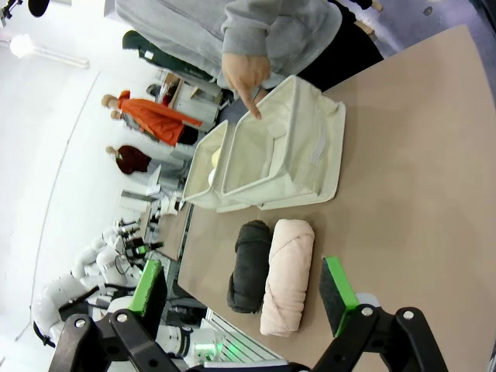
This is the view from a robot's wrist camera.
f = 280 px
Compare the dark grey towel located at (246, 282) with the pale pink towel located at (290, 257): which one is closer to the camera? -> The pale pink towel
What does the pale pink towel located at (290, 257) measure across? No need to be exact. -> 7 centimetres
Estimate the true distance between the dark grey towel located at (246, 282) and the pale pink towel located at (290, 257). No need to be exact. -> 15 centimetres
